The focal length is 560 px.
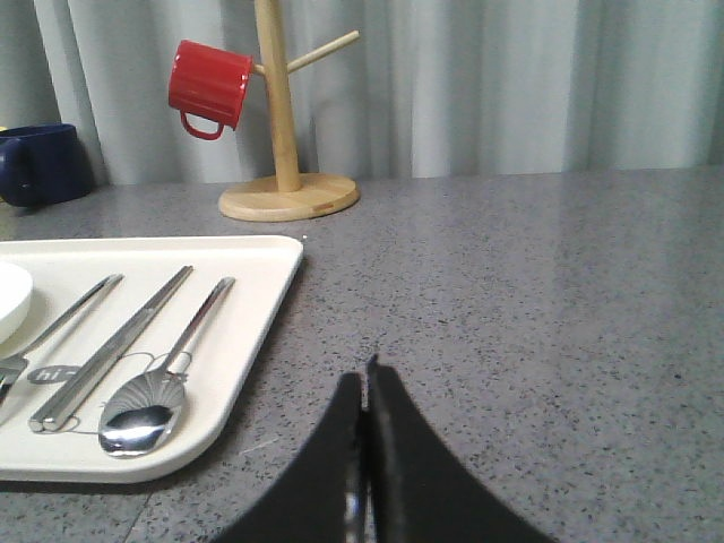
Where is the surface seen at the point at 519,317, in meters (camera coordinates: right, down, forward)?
(0.099, 0.036, 0.343)

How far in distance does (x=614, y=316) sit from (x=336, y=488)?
1.014ft

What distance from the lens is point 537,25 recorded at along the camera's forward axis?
59.0 cm

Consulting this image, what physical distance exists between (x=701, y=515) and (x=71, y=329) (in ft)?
1.137

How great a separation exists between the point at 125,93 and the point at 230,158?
14.5cm

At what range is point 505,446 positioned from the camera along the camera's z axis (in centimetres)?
24.1

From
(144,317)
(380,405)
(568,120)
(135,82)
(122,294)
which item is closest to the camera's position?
(380,405)

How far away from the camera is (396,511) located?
0.068 m

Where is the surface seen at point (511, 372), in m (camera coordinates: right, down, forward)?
(0.080, 0.059, 0.290)

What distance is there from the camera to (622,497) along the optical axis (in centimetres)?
21.3

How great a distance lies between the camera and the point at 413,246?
46.2 cm

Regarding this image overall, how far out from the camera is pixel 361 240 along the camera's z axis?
48.2 centimetres

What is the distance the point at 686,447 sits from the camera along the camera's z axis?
0.236m

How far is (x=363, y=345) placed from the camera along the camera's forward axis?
323 mm

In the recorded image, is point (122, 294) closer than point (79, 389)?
No

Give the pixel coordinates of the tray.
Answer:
(255,328)

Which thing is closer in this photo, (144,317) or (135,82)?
(144,317)
